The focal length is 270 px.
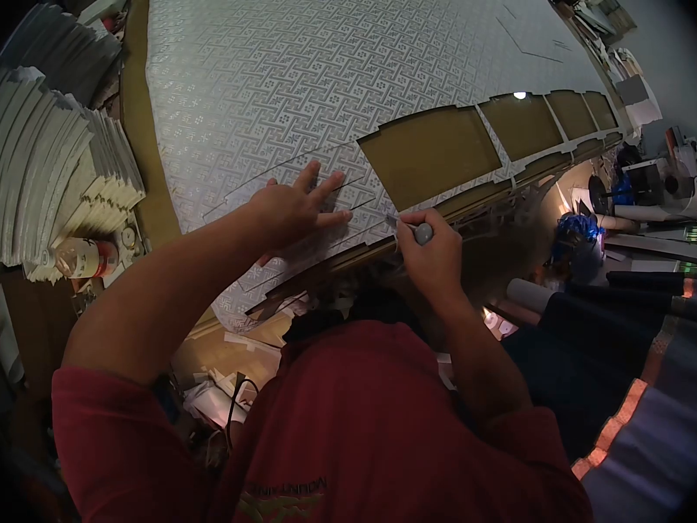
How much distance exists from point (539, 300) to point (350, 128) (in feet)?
5.081

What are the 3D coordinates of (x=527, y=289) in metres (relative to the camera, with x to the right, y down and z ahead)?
(1.146, 0.190, 1.432)

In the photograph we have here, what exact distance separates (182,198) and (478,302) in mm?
1523

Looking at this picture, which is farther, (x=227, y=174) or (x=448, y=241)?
(x=227, y=174)

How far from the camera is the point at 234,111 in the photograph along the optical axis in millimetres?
385

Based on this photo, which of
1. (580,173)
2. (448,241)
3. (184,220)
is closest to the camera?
(448,241)

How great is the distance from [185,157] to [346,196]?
0.294 metres

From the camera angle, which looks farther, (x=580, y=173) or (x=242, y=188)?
(x=580, y=173)

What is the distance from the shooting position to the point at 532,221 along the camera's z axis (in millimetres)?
1374

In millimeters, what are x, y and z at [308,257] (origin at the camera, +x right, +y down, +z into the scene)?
(-61, -7, 407)

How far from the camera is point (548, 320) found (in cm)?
109.0

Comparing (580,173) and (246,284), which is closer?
(246,284)

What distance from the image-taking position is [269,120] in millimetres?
393

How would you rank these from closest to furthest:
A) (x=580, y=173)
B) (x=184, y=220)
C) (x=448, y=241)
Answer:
(x=448, y=241), (x=184, y=220), (x=580, y=173)

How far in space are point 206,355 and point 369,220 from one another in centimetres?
130.3

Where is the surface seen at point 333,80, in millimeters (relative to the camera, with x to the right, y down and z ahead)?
(-30, -323, 399)

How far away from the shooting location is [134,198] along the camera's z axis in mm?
347

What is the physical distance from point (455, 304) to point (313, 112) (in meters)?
0.372

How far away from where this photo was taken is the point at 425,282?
1.041 feet

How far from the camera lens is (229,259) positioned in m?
0.241

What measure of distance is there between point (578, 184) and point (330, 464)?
2.595 metres

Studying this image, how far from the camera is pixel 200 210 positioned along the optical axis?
0.386 metres

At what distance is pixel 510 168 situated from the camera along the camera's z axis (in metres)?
0.444
